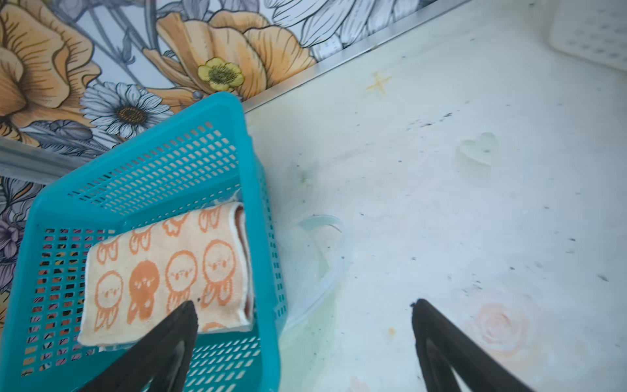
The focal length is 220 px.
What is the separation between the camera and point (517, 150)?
218mm

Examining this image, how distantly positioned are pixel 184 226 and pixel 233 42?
234mm

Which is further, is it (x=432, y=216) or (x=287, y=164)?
(x=287, y=164)

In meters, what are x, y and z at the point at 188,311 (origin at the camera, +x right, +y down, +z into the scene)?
(-0.046, 0.045, 0.087)

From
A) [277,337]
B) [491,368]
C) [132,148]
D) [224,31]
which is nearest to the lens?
[491,368]

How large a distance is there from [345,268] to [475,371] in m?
0.186

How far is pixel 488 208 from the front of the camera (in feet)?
0.705

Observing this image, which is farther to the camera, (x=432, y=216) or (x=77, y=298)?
(x=77, y=298)

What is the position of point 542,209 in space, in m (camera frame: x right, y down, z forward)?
(0.216, 0.017, 0.201)

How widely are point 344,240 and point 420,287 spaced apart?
86mm

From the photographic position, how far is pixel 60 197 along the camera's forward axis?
1.015ft

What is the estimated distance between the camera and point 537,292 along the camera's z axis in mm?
189

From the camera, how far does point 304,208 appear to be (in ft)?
0.921

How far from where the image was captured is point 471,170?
228mm

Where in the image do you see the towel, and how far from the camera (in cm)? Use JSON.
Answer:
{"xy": [162, 271], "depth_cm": 27.3}

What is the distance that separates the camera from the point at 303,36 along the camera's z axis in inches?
12.21

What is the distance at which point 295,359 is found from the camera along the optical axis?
24.2 centimetres

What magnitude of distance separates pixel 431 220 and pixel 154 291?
330mm
